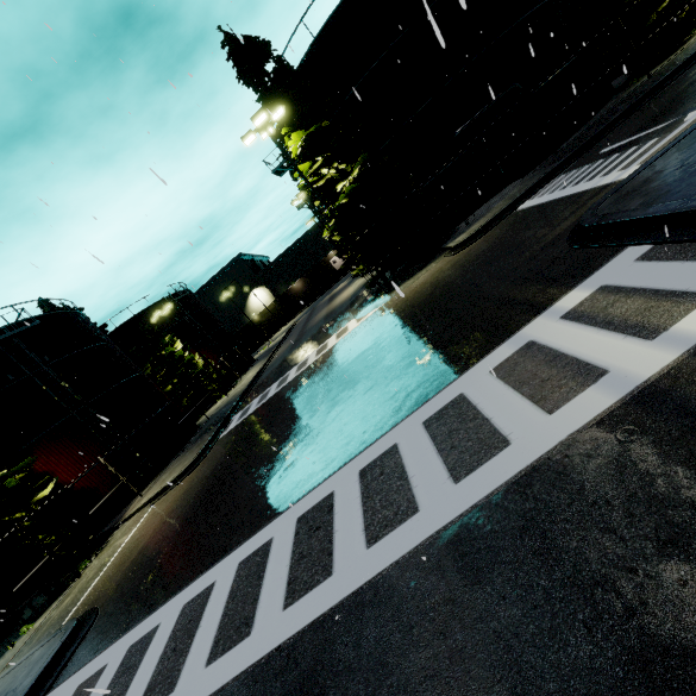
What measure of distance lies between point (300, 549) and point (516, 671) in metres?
3.86

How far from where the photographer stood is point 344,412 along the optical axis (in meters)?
9.65

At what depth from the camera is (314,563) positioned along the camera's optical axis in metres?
5.31

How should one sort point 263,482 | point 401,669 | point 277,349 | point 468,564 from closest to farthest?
point 401,669 → point 468,564 → point 263,482 → point 277,349

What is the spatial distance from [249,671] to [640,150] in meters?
14.2

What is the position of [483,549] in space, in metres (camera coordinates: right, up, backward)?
(1.31, -1.93, -3.61)

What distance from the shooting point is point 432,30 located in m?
18.6

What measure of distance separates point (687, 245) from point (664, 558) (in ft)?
15.6

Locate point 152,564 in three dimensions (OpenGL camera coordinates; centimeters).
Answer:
(-529, -588, -1037)

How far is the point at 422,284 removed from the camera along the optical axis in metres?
15.8

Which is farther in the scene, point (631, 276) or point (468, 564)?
point (631, 276)

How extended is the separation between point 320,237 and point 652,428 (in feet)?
241

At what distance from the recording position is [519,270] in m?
9.21

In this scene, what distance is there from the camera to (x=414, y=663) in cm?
318

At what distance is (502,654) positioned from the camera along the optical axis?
277 centimetres

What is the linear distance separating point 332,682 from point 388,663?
673 mm

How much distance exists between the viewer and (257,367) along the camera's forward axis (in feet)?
135

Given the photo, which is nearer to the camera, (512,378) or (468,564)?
(468,564)

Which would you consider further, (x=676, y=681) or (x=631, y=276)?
(x=631, y=276)

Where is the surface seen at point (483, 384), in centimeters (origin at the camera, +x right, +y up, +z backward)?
(218, -59, -605)

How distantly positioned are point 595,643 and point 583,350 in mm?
3532

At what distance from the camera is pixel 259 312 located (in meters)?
75.8

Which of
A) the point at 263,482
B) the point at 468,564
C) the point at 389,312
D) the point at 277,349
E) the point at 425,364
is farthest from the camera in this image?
the point at 277,349
